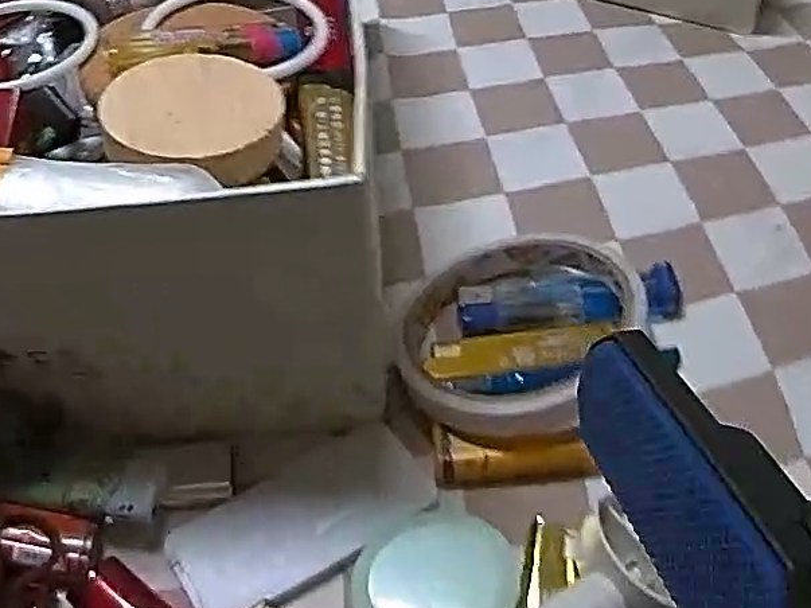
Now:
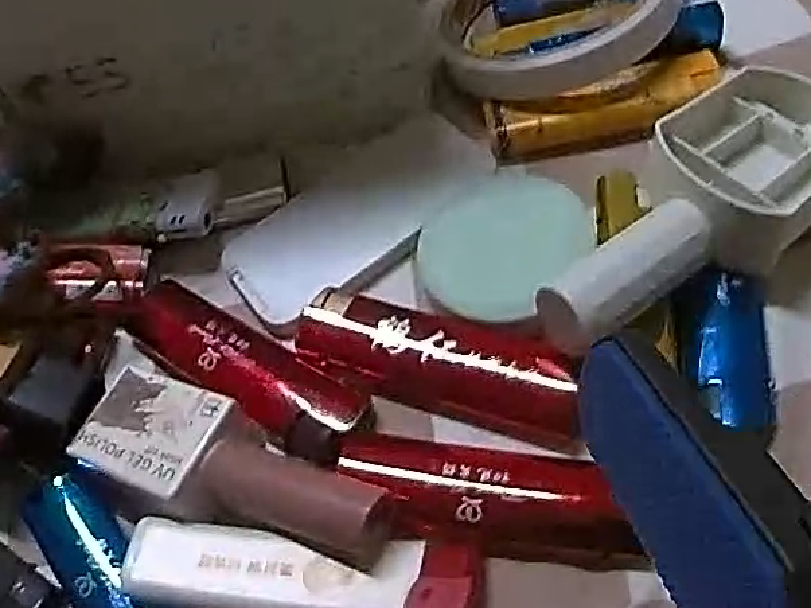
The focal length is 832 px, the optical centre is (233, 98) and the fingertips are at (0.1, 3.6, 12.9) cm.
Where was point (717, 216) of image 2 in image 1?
[632, 599]
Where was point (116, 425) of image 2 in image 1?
out of view
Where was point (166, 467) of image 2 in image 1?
out of view
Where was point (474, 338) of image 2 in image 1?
out of view
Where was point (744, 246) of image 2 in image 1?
out of view
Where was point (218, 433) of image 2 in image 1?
out of view
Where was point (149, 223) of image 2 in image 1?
[99, 505]
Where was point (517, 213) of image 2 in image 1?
[449, 554]
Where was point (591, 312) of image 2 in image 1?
out of view
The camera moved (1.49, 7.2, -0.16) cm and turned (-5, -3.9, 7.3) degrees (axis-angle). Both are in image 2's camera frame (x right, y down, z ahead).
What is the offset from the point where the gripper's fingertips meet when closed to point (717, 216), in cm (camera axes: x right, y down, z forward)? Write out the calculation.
In image 1: (632, 599)
Lens distortion: too large to triangulate
Depth by eye ≈ 17.2 cm
Right of the camera ≈ 11.5 cm
Down from the camera ≈ 2.8 cm
From the fingertips = (right, down, depth) - fingertips = (11.5, 2.8, 17.2) - (0.1, 3.6, 12.9) = (11.4, -0.8, 4.3) cm
Would the fingertips close on that exact spot? no
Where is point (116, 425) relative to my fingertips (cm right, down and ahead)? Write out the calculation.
In image 1: out of view, so can't triangulate
Depth by eye ≈ 19.8 cm
Right of the camera ≈ -3.0 cm
Down from the camera ≈ 8.3 cm
From the fingertips = (right, down, depth) - fingertips = (-3.0, 8.3, 19.8) - (0.1, 3.6, 12.9) = (-3.1, 4.7, 6.9) cm
Would the fingertips close on that exact spot? no
